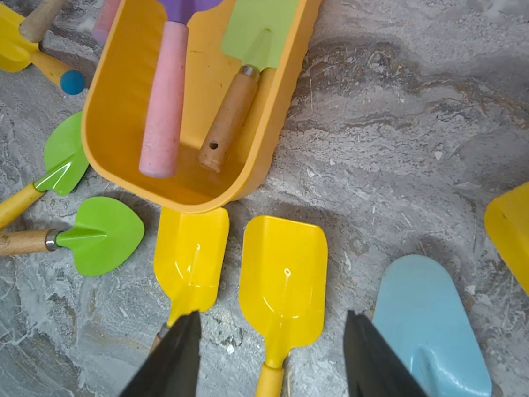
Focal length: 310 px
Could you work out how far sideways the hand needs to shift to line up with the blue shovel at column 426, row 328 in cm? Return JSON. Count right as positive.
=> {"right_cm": 9.9}
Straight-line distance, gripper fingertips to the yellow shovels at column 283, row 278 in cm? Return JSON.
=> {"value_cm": 15.8}
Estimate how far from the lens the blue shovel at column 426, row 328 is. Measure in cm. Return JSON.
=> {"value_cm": 20.8}
